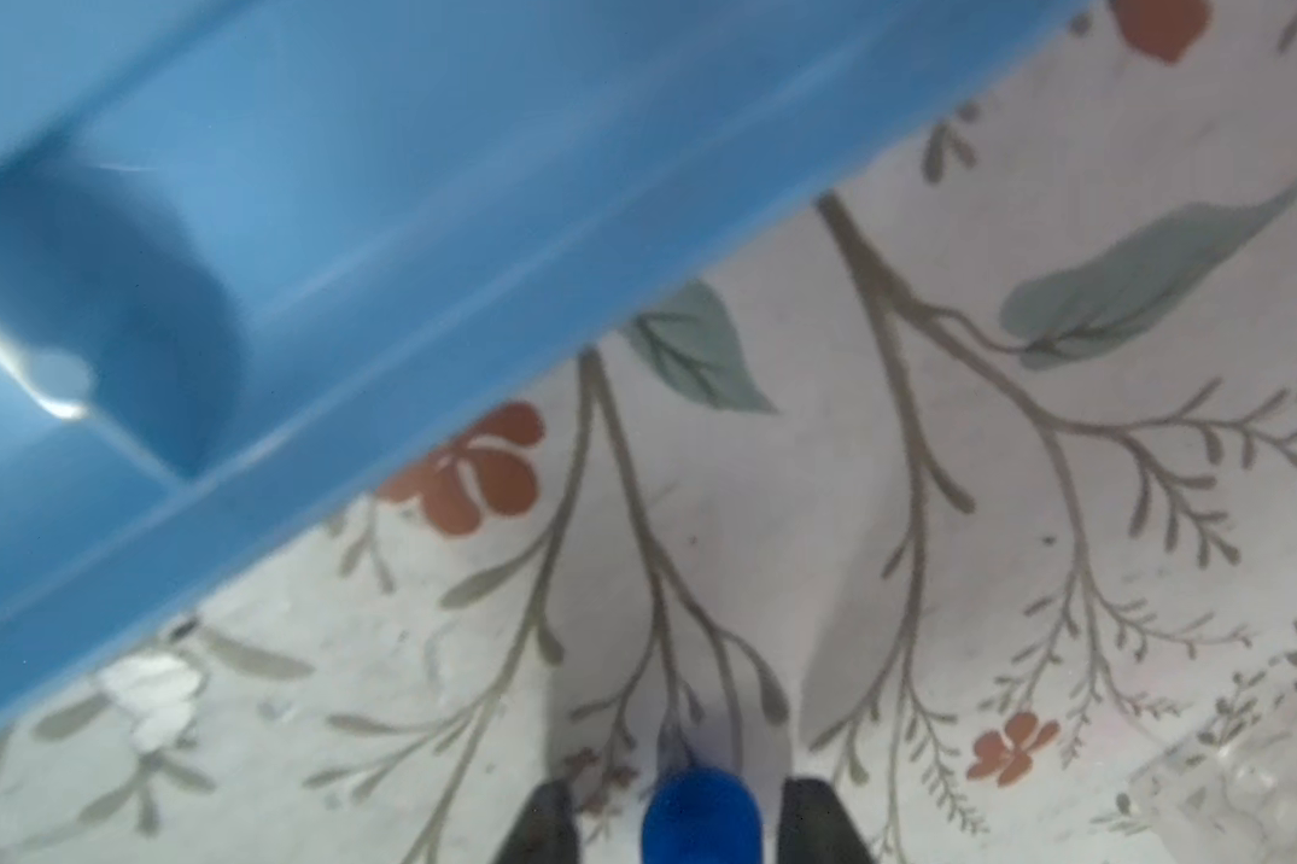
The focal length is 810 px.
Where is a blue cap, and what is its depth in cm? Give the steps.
Location: (703, 825)
Edge pixels: (642, 858), (761, 858)
Apparent size = 761 − 642 = 119 px
Real size ≈ 1.4 cm
Distance = focal length × real size / apparent size = 810 × 1.4 / 119 = 9.5 cm
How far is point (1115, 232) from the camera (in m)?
0.076
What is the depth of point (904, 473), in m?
0.085
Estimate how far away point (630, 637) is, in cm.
8.8
